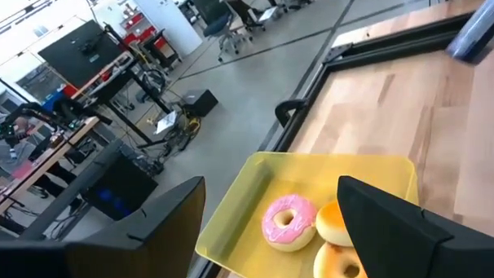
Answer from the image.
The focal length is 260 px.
Prompt: so is the pink donut left of the tool tip or what
Reply YES or NO.
Response: NO

Prompt: How far does the yellow bin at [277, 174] sit from the gripper fingertips, in millimeters?
Response: 360

Prompt: in gripper-cam coordinates, is the pink donut an up move or a down move?
Response: down

Prompt: please estimate depth for the pink donut
Give it in millimeters.
Response: 380

